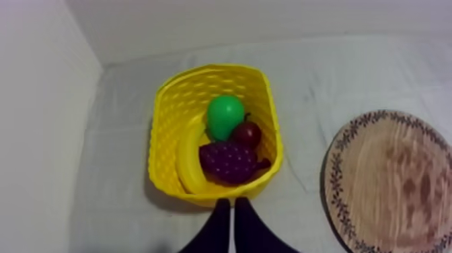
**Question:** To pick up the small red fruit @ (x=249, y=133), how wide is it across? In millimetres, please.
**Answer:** 45 millimetres

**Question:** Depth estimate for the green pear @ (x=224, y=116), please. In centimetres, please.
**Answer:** 44.4 centimetres

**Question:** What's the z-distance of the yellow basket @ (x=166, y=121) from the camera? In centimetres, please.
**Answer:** 42.0 centimetres

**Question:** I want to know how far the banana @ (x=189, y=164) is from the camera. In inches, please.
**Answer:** 16.8 inches

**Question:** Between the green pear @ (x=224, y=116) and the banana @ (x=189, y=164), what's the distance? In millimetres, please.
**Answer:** 101 millimetres

